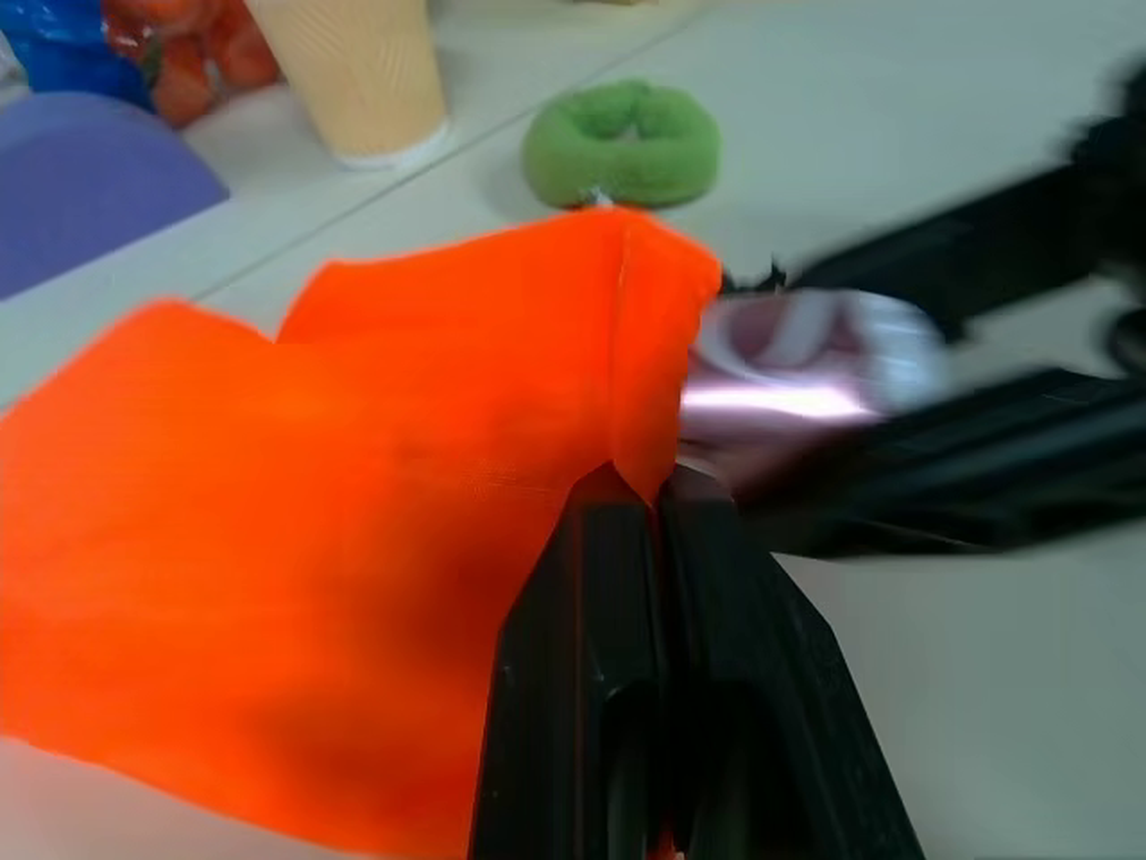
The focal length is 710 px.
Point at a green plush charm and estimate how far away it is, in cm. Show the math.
Position in the image: (631, 142)
Endpoints: (523, 144), (720, 144)
Span in pixels = 720 − 523 = 197 px
Physical span ≈ 7.1 cm
Distance from the camera = focal length × physical span ÷ span in pixels = 710 × 7.1 ÷ 197 = 25.6 cm
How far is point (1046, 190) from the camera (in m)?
0.12
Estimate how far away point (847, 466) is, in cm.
9.0
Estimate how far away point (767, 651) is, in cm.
6.1
